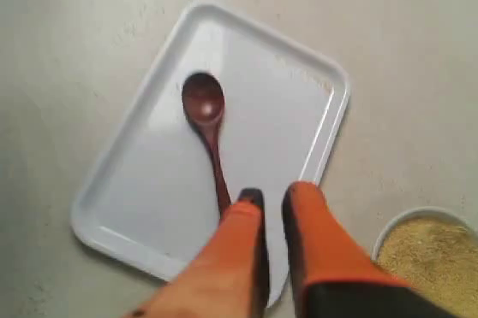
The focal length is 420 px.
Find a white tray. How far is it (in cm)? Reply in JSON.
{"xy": [146, 184], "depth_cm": 37.5}
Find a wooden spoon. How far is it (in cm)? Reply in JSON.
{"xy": [207, 124], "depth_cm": 39.3}
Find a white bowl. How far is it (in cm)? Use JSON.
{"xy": [384, 233], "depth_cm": 36.1}
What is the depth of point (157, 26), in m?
0.426
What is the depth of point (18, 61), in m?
0.386
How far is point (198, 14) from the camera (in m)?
0.437
